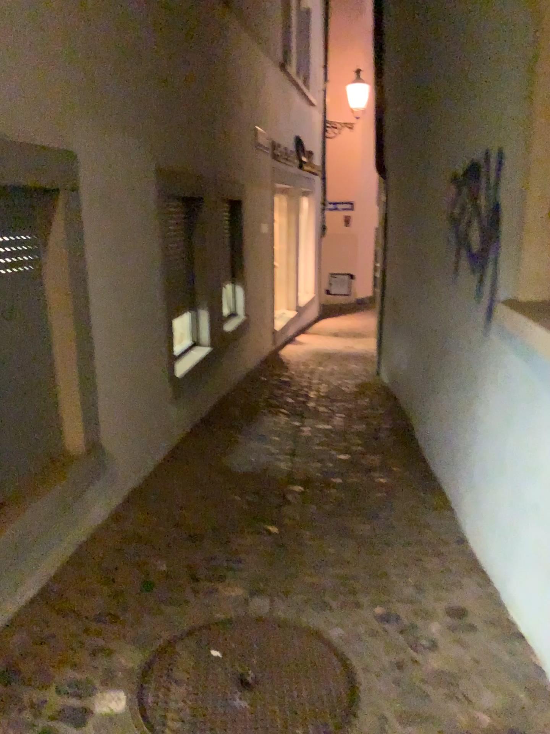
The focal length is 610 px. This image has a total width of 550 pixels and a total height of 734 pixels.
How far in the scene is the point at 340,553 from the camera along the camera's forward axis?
2770 mm

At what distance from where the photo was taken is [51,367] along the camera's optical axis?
2.51 m

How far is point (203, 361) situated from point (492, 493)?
8.06 ft

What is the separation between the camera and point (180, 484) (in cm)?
348

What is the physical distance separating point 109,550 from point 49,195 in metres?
1.55

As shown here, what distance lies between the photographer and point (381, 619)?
2.29 metres

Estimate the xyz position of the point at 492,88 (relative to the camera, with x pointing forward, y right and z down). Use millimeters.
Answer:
(2686, 969, -1195)

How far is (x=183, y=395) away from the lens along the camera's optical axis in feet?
13.3

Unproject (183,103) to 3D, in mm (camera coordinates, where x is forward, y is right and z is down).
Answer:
(3816, -569, -1607)

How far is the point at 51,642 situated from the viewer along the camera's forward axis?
2100 mm

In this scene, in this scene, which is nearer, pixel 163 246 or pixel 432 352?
pixel 163 246

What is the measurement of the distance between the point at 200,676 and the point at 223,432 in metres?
2.54

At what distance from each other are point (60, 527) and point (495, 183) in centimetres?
234

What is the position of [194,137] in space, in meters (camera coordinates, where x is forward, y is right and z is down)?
(4.14, -0.54, -1.51)

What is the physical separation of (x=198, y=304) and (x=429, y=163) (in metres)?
1.89

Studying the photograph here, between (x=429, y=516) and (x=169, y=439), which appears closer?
(x=429, y=516)

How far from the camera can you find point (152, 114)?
3309mm

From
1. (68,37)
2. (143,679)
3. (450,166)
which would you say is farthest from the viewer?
(450,166)

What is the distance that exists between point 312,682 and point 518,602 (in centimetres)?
83

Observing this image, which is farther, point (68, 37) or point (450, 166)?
point (450, 166)

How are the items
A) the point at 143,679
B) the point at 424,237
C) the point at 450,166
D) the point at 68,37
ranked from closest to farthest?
the point at 143,679
the point at 68,37
the point at 450,166
the point at 424,237

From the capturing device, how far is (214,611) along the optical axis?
234 cm

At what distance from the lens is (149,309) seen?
339cm
